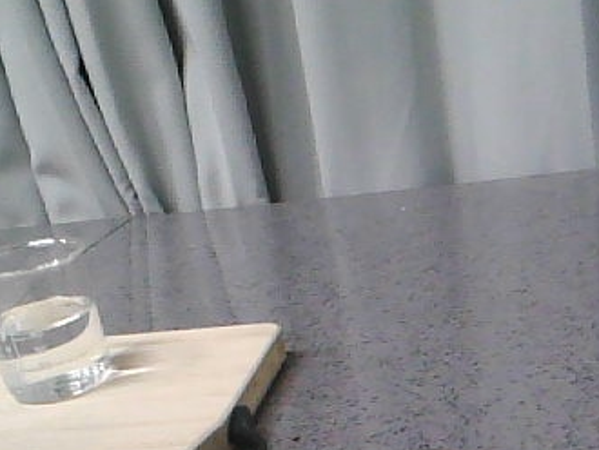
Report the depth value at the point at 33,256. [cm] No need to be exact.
40 centimeters
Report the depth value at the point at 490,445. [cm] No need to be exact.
32 centimeters
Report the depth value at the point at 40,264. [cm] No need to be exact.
39 centimeters
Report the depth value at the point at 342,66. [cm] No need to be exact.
72 centimeters
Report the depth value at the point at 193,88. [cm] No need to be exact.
76 centimeters
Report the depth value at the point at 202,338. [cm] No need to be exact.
43 centimeters
